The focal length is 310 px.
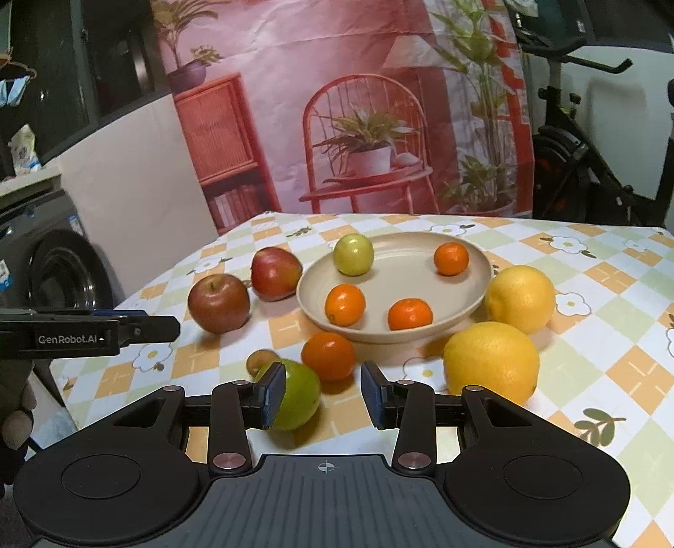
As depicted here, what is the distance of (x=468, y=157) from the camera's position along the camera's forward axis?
3.182ft

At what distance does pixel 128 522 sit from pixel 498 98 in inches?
52.10

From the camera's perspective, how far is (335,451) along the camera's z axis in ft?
0.602

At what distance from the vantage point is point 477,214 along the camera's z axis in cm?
108.2

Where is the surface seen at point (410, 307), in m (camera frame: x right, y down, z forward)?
(0.069, 0.009, 0.240)

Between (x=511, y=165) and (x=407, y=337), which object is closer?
(x=407, y=337)

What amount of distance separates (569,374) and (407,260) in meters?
0.231

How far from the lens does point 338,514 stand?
0.143 feet

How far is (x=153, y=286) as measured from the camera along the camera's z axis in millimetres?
511

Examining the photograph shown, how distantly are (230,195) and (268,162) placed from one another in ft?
0.506

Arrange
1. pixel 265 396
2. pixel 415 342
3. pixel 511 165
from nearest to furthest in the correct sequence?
pixel 265 396 < pixel 415 342 < pixel 511 165

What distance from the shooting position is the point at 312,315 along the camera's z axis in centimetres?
27.5

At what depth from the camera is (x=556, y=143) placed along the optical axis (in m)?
0.894

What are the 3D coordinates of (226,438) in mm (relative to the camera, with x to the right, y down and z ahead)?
(-22, 34, 66)

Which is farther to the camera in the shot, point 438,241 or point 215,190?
point 215,190

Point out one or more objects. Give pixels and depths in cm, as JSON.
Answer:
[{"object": "beige plate", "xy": [405, 261], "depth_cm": 36.4}, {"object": "green fruit", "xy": [300, 394], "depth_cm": 18.8}, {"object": "washing machine", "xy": [55, 270], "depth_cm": 92.2}]

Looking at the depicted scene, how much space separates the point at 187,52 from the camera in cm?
65.4

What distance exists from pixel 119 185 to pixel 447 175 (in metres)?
1.284
